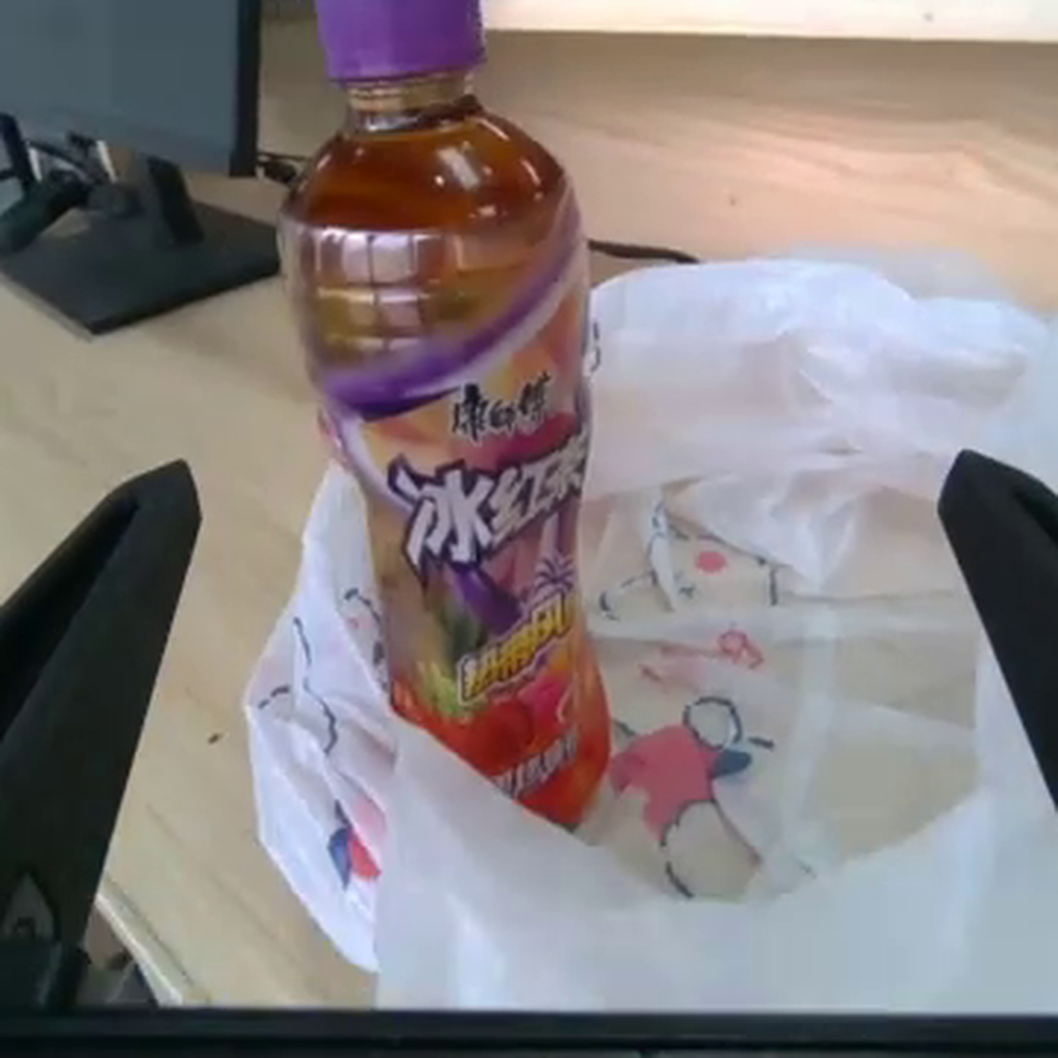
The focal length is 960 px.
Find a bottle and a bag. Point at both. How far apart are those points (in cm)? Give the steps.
Bottle: pixel (430, 230), depth ≈ 17.5 cm
Bag: pixel (750, 847), depth ≈ 26.5 cm
Offset in the image plane ≈ 16.5 cm
Depth offset = 26.5 - 17.5 = 9.0 cm
Total distance = √(offset in the image plane² + depth offset²) = √(16.5² + 9.0²) = 18.8 cm
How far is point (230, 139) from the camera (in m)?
0.545
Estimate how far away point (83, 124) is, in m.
0.685
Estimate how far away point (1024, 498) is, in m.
0.111
